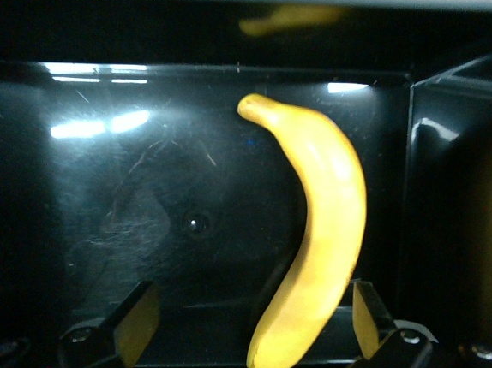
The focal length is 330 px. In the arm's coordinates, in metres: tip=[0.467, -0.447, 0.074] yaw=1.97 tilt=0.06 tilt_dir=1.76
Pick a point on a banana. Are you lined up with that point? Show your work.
Banana: pixel (322, 157)
Going straight down, the gripper lands at: (257, 250)
Gap right in the picture ~ 0.041 m
Gap up in the picture ~ 0.069 m
Picture right, in the arm's axes = (cos(yaw), sin(yaw)) = (cos(1.97), sin(1.97)) = (-0.389, 0.921)
Picture up, in the arm's axes = (-sin(yaw), cos(yaw)) = (-0.921, -0.389)
Move = gap right * picture right + gap up * picture up = 0.041 * (-0.389, 0.921) + 0.069 * (-0.921, -0.389) = (-0.079, 0.011) m
Goal = tip + move = (0.467, -0.447) + (-0.079, 0.011) = (0.388, -0.436) m
Length of the move = sqrt((-0.079)**2 + 0.011**2) = 0.080 m
Lined up (within 0.02 m)? 0.080 >= 0.02, so no
